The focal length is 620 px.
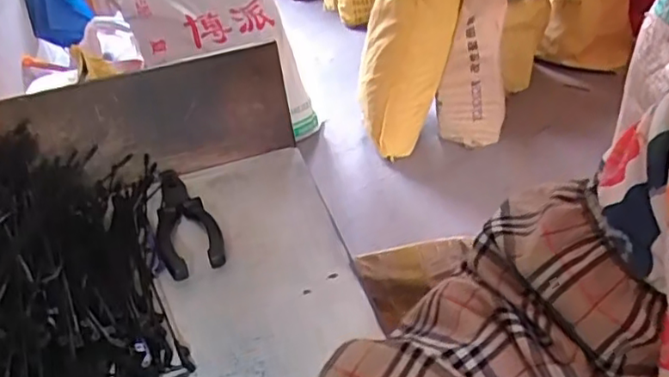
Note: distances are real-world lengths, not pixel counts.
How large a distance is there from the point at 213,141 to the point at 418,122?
57.94 inches

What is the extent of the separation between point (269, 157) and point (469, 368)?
1.278 feet

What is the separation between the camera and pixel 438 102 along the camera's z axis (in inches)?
82.40

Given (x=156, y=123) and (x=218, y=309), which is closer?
(x=218, y=309)

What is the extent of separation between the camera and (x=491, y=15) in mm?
1881

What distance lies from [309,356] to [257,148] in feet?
0.94

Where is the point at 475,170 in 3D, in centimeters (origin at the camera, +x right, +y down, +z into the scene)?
(46.8, -5.8, 204.6)

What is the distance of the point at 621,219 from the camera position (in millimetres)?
277

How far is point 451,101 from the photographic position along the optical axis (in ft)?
6.75

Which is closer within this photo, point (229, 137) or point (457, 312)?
point (457, 312)

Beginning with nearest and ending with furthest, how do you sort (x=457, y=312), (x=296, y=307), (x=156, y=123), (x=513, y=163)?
(x=457, y=312), (x=296, y=307), (x=156, y=123), (x=513, y=163)

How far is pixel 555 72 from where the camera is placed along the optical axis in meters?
2.40

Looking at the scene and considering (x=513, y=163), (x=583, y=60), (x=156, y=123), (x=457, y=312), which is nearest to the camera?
(x=457, y=312)

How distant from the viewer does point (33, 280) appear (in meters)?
0.41

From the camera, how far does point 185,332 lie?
432mm

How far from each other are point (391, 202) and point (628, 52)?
1.24m

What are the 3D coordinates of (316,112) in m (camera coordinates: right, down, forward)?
(-0.066, -0.284, 2.307)

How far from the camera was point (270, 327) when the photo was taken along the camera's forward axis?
432 millimetres

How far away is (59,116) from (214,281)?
23.4cm

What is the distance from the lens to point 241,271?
48.6cm

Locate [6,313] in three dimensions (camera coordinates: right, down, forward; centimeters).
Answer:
(-20.8, 7.9, 39.1)

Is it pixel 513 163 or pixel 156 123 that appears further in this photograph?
pixel 513 163

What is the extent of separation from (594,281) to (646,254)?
0.03 m
